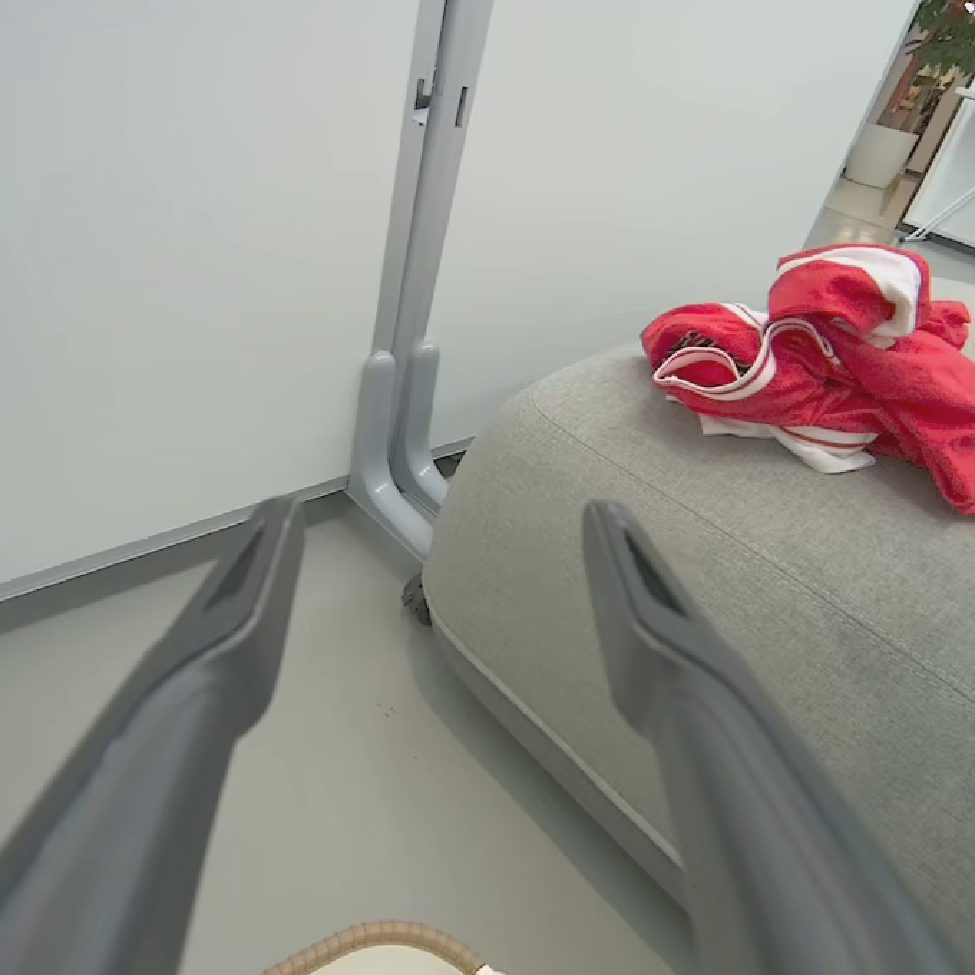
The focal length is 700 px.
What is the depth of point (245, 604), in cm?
9.0
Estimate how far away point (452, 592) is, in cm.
59.5
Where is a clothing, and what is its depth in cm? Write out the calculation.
Location: (833, 373)
Opposite edges: (829, 472), (895, 249)
Size in the image = sqrt((895 - 829)**2 + (472 - 249)**2) = 233 px
Physical size ~ 13.8 cm
Depth = focal length * physical size / size in the image = 700 * 13.8 / 233 = 41.5 cm
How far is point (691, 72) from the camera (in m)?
0.813
